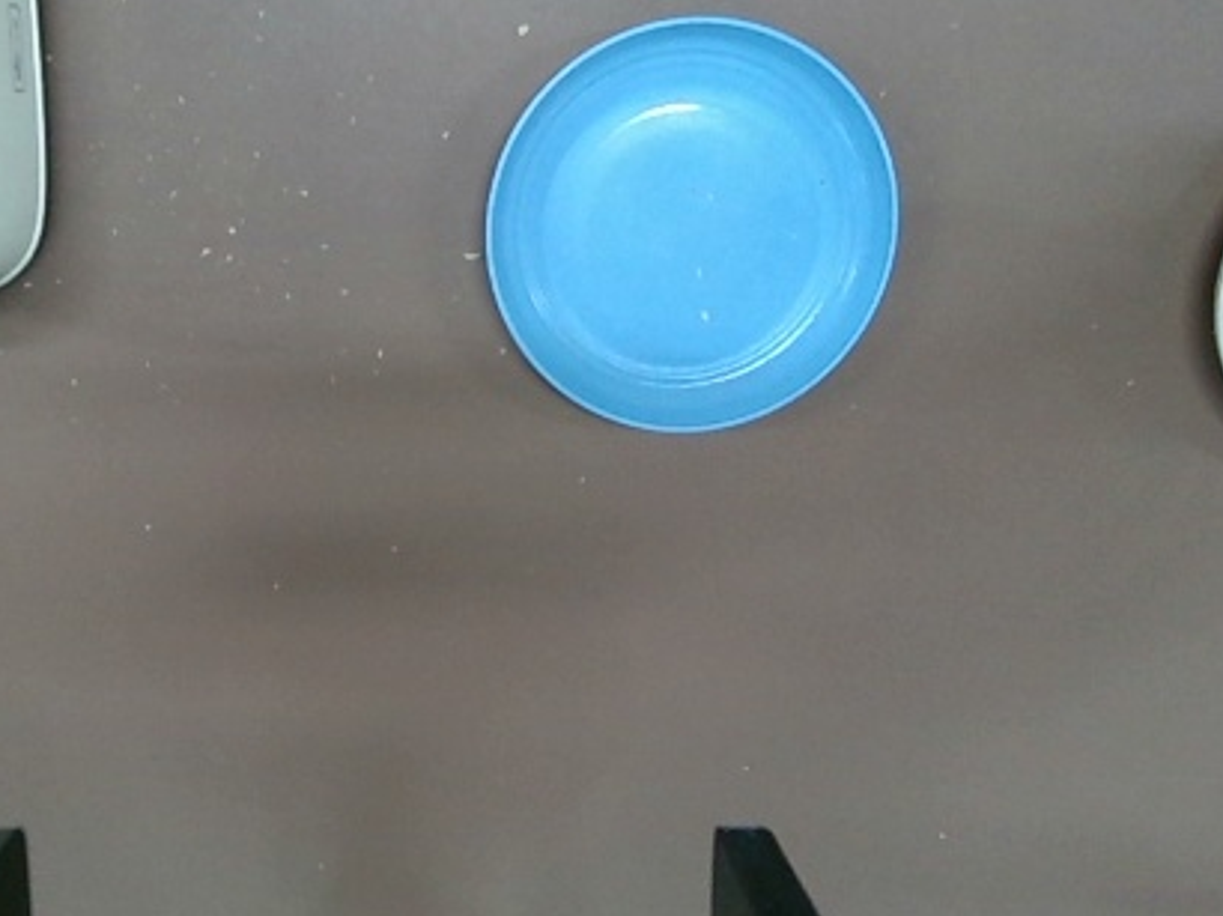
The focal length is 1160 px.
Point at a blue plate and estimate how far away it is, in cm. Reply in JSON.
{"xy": [693, 186], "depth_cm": 56.3}
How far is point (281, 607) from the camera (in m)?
0.632
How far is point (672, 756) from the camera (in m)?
0.658
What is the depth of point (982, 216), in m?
0.576
